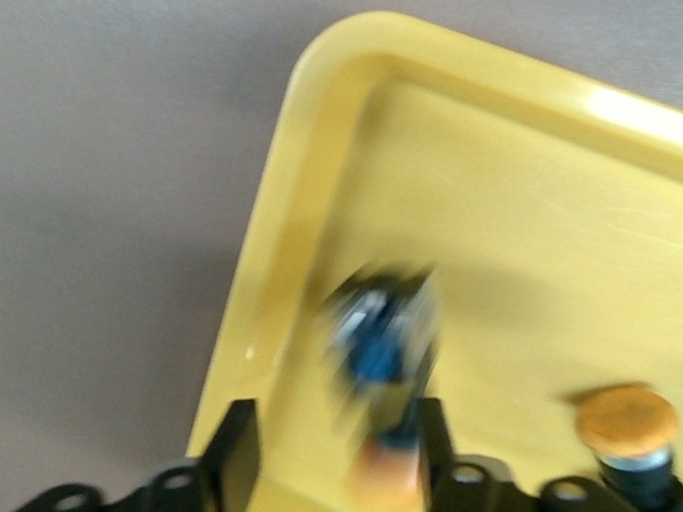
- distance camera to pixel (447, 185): 23.3 cm
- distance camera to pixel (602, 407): 23.3 cm
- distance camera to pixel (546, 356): 24.1 cm
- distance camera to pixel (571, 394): 24.3 cm
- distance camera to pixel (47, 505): 11.1 cm
